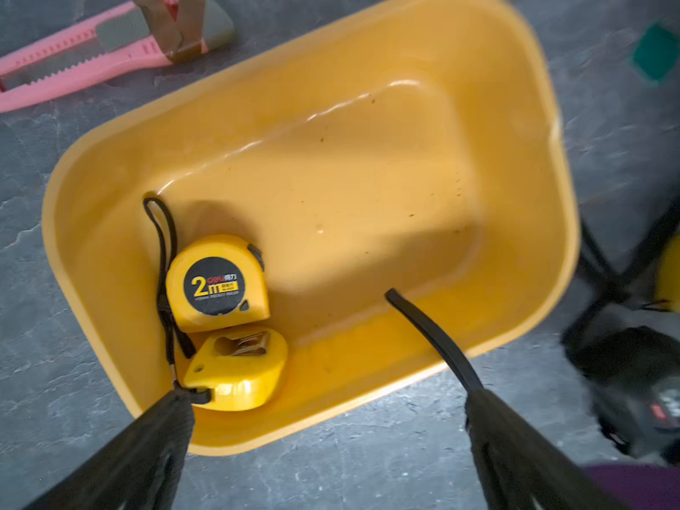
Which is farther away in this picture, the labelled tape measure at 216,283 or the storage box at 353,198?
The storage box.
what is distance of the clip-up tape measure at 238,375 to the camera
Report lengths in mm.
154 millimetres.
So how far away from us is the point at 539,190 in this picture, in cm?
17.1 centimetres.
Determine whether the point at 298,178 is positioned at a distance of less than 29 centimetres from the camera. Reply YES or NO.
YES.
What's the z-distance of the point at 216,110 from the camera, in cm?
14.0 centimetres.
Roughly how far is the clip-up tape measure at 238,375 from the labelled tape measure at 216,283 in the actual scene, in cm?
5.3 centimetres.
